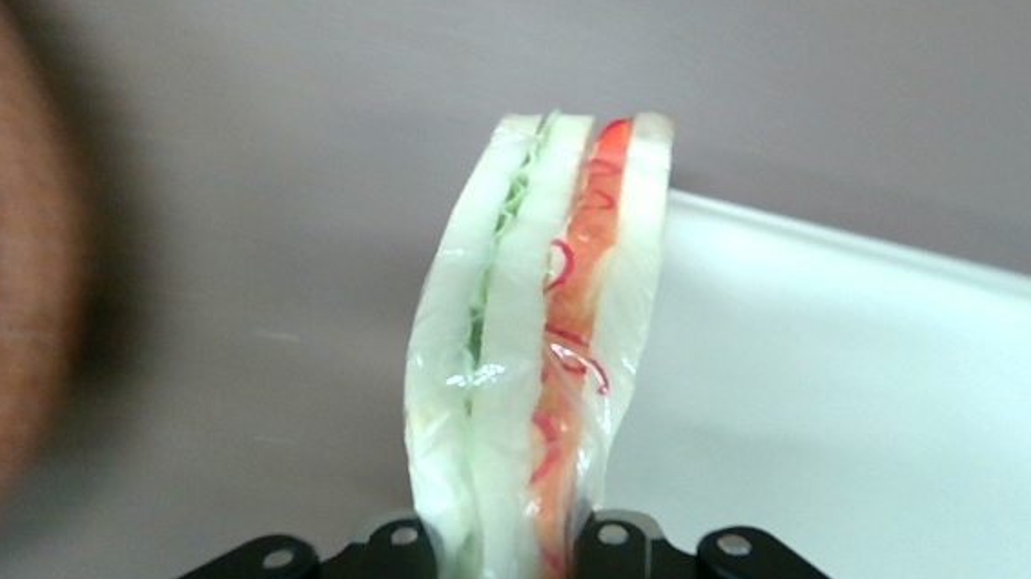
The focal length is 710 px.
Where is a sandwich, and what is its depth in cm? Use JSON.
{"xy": [536, 390], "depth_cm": 12.5}
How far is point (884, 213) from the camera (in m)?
0.27
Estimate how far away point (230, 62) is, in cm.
26.7
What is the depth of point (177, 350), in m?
0.28
